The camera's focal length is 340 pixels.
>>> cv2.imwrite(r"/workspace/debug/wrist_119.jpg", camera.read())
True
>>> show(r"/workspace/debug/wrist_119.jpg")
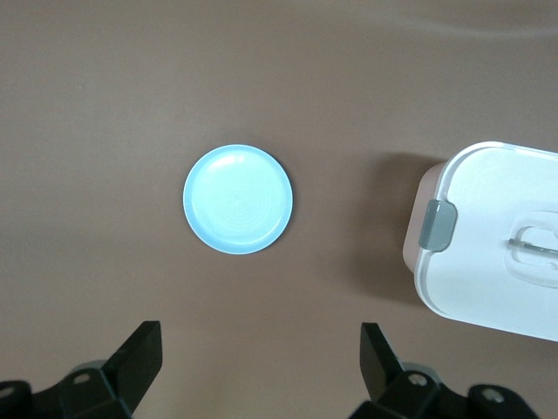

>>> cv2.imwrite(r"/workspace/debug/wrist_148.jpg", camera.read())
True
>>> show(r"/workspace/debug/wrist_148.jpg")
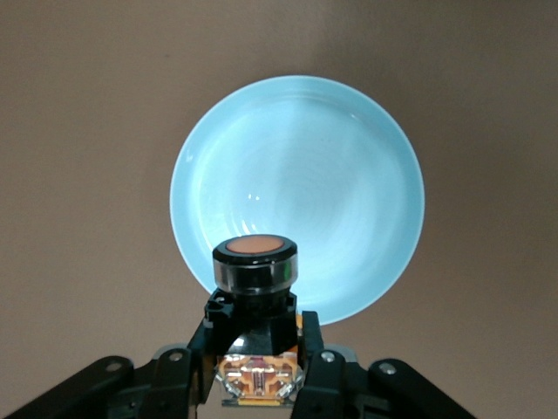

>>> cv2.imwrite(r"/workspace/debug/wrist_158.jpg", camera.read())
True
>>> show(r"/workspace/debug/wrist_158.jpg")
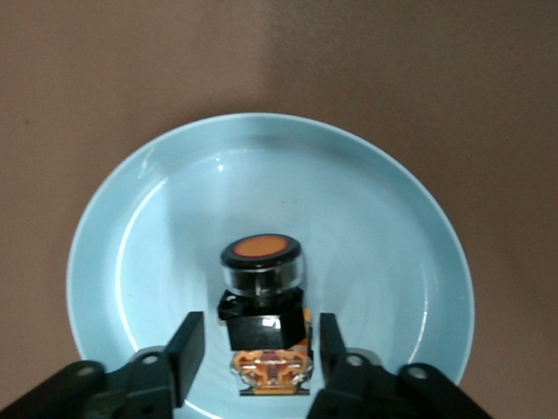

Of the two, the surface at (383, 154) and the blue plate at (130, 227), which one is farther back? blue plate at (130, 227)
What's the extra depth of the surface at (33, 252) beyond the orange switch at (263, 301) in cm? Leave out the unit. 4.2
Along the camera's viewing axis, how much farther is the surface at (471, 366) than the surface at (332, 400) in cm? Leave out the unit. 8.1
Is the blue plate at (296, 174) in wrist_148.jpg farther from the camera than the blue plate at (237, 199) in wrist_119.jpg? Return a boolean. false
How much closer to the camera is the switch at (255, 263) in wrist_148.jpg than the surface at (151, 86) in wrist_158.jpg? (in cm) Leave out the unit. 2.4
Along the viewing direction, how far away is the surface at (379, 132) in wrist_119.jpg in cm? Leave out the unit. 56.5
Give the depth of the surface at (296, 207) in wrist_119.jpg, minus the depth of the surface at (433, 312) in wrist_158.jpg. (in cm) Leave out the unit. 43.2
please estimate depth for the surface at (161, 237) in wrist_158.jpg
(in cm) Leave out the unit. 16.3
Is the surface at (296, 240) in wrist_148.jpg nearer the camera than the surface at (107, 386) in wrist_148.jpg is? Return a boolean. false
